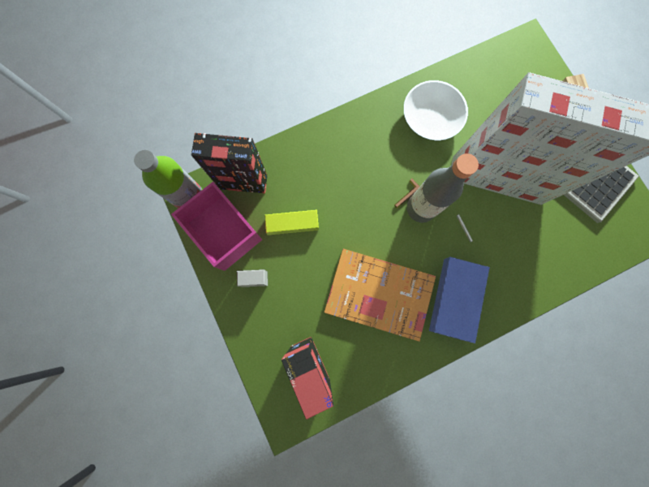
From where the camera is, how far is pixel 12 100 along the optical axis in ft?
5.244

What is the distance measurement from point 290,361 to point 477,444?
1.237m

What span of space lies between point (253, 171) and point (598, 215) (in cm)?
66.9

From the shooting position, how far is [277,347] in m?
0.685

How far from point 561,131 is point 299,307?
0.501m

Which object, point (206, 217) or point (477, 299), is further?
point (206, 217)

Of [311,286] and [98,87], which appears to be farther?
[98,87]

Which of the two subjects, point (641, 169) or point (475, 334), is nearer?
point (475, 334)

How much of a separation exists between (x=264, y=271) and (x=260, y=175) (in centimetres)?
17.5

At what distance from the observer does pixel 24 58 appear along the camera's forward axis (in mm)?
1633

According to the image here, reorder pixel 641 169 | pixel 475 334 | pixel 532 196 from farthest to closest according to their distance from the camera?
pixel 641 169, pixel 532 196, pixel 475 334

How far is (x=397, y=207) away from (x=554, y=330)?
114.5 centimetres

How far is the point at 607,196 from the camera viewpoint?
2.382 ft

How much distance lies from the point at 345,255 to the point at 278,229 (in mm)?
136

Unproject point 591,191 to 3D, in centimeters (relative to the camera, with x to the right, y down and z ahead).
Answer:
(52.9, -10.4, 72.7)

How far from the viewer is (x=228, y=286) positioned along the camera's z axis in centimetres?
70.3

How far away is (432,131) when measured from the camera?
2.486 feet

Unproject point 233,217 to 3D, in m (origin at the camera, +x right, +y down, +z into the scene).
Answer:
(-0.180, -0.050, 0.723)

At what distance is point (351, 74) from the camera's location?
164.1 cm

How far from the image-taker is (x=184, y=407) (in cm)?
139.6

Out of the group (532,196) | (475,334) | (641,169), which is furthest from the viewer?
(641,169)

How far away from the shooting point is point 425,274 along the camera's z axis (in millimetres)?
696

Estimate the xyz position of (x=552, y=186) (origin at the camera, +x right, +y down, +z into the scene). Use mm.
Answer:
(404, -102, 652)
